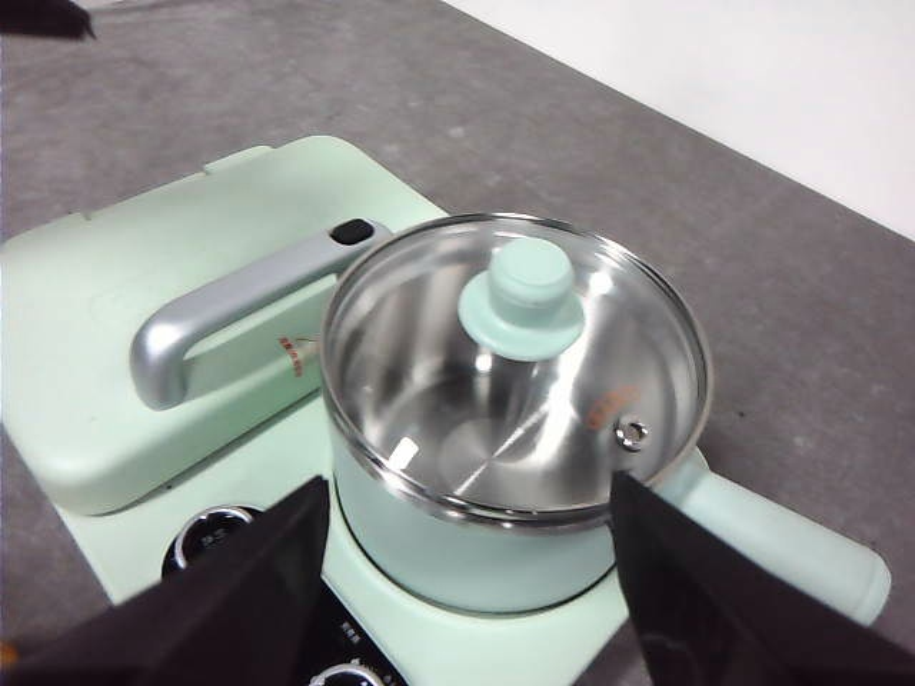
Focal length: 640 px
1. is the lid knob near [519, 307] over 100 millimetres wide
no
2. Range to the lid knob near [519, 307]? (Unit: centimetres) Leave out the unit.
22.9
